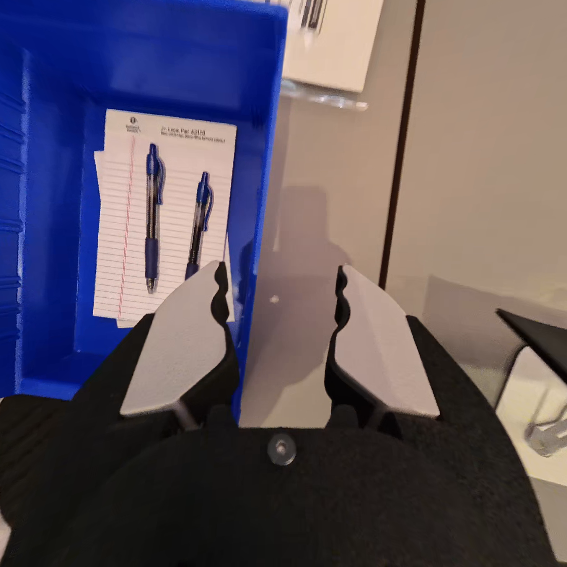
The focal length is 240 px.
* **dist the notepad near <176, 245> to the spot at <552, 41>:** 43.4 centimetres
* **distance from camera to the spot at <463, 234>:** 26.4 centimetres
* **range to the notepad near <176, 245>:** 23.9 centimetres
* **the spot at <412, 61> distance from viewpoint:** 23.5 centimetres
